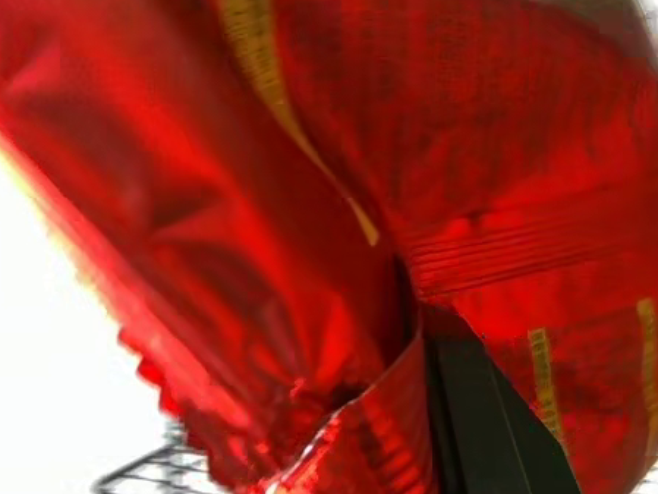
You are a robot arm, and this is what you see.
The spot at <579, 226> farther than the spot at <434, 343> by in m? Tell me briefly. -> About 0.029 metres.
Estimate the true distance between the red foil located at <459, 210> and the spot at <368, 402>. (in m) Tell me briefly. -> Around 0.050 metres, point to point.
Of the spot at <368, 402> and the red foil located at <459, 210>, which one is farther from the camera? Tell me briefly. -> The red foil located at <459, 210> is the more distant one.
